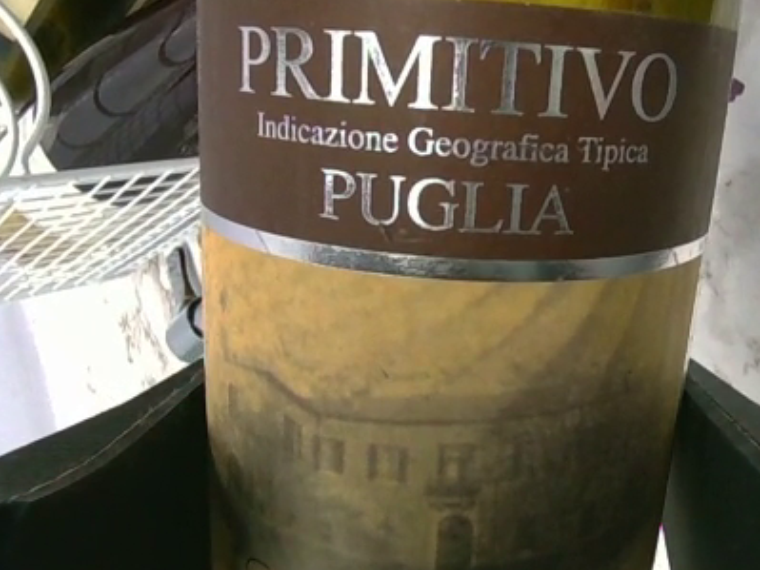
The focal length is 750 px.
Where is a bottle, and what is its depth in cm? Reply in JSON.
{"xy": [469, 6], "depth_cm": 7.4}
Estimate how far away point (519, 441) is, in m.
0.088
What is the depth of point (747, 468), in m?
0.090
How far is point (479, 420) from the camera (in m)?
0.086
